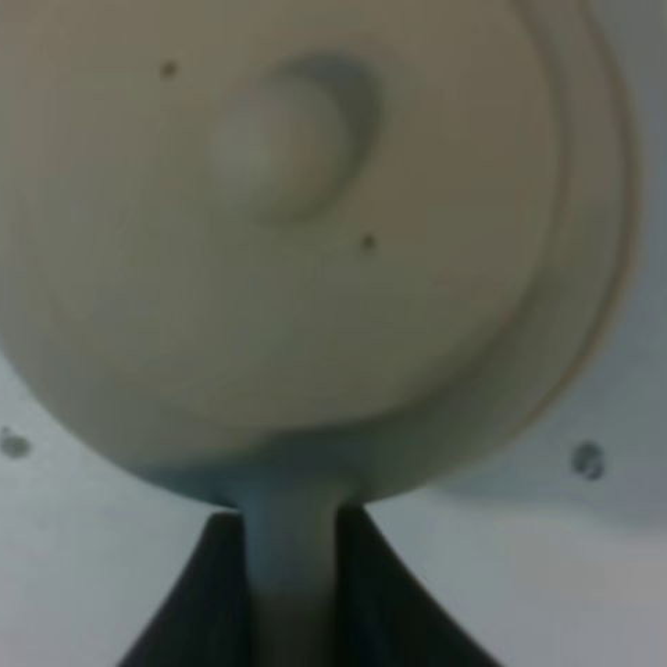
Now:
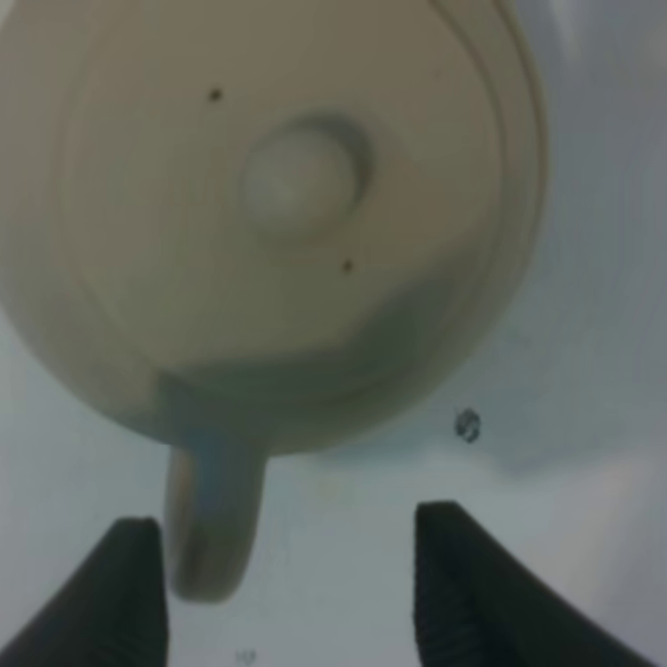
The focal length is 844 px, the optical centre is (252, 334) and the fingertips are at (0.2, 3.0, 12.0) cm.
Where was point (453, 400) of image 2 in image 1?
[568, 432]
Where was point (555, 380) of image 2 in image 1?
out of view
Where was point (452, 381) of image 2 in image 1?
[562, 410]
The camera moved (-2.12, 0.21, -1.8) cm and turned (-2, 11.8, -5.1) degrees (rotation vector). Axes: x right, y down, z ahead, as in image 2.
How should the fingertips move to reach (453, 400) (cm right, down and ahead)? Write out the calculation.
In image 1: (568, 432)
Lens distortion: small
Corrected for the turn = (568, 432) rotated by (2, -11.8, 5.1) degrees = (373, 417)
Shift in x = 373 − 453 = -80 px
Pixels from centre = 373 − 252 = 121 px
Depth = (focal length × move right − pixels from centre × move ahead) / shift = (844 × (-2.12) − 121 × (-1.8)) / (-80) = (-1789.28 − (-217.8)) / (-80) = -1571.48 / (-80) = 19.6 cm
Right of the camera = (x − centre x) × depth / focal length = (453 − 252) × 19.6 / 844 = 4.7 cm
Down from the camera = (y − centre y) × depth / focal length = (400 − 334) × 19.6 / 844 = 1.5 cm
From the fingertips = (right, down, depth) − fingertips = (4.7, 1.5, 19.6) − (0.2, 3.0, 12.0) = (4.5, -1.5, 7.6) cm
If I closed now, would that point be between the fingertips? no
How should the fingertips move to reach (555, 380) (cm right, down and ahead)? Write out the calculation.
In image 1: out of view, so can't triangulate
Depth ≈ 19.1 cm
Right of the camera = (x − centre x) × depth / focal length = (555 − 252) × 19.1 / 844 = 6.9 cm
Down from the camera = (y − centre y) × depth / focal length = (380 − 334) × 19.1 / 844 = 1.0 cm
From the fingertips = (right, down, depth) − fingertips = (6.9, 1.0, 19.1) − (0.2, 3.0, 12.0) = (6.7, -2.0, 7.1) cm
If I closed now, would that point be between the fingertips? no
